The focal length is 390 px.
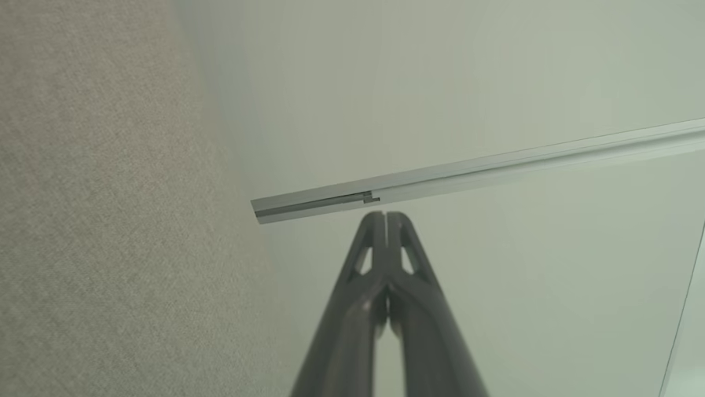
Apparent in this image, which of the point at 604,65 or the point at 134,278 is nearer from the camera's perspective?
the point at 134,278

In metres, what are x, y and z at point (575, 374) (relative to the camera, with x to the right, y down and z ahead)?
(0.662, 0.525, 1.067)

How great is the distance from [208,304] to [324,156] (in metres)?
0.486

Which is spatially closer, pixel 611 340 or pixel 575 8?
pixel 575 8

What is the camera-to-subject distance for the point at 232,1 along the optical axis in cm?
63.5

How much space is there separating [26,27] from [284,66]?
513 millimetres

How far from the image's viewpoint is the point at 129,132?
25.8 cm

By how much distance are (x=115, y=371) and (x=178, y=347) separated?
0.055m

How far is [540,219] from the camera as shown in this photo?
830mm

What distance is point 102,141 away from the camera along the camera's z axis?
23.1 centimetres

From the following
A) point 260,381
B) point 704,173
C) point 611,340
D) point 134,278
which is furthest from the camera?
point 611,340

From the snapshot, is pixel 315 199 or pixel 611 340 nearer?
pixel 315 199

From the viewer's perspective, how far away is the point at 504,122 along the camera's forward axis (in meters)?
0.726

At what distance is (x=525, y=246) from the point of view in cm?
86.2

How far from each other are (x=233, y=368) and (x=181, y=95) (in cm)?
23.5

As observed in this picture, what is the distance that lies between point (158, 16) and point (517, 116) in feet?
2.030

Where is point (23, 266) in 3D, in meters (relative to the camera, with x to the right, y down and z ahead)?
(-0.138, 0.029, 0.172)

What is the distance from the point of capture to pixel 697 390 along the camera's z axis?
112.8 cm

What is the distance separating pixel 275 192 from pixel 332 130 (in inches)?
7.01

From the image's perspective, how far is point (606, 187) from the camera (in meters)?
0.788

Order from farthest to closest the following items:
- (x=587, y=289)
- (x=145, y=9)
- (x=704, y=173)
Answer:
(x=587, y=289) → (x=704, y=173) → (x=145, y=9)

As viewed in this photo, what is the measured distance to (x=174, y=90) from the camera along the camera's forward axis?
1.092 feet

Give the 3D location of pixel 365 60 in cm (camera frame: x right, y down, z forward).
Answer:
(2.4, -24.3, 67.6)
